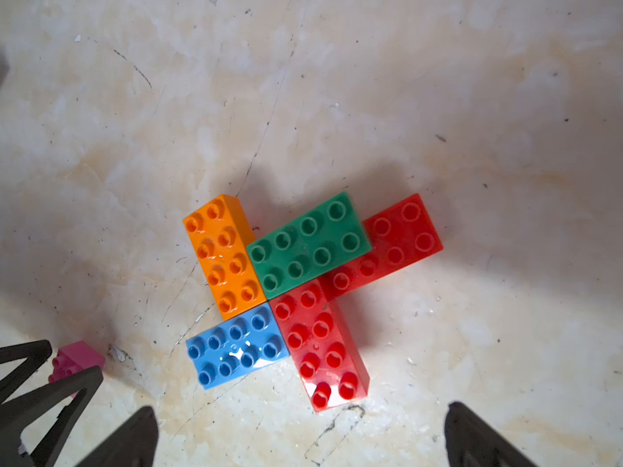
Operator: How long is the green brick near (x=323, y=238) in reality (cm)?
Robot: About 6.2cm
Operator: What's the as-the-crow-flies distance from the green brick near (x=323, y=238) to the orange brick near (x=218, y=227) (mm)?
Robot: About 63mm
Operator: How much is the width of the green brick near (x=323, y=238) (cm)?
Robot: About 3.0cm
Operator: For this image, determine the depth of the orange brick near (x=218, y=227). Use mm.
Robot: About 173mm
